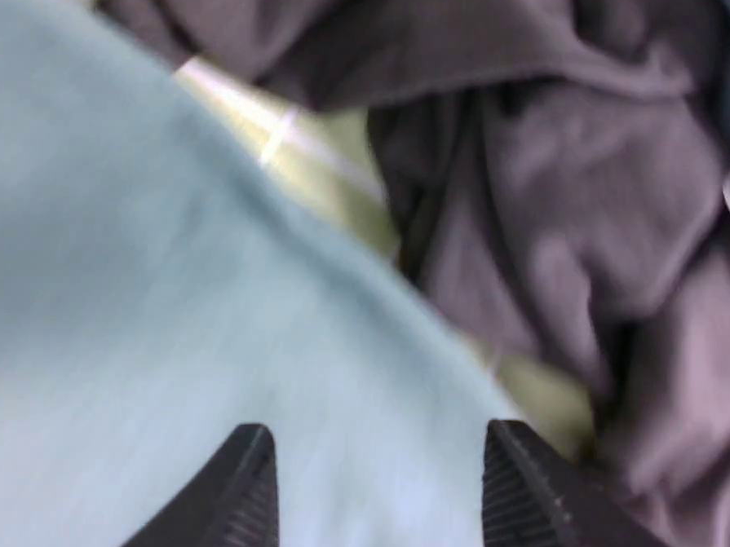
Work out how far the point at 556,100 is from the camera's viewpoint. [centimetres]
Roughly 17.8 cm.

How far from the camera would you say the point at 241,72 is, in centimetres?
Around 20.4 cm.

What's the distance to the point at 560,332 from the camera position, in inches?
8.0 in.

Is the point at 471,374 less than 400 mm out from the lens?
Yep.

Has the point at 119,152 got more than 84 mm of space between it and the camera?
Yep.

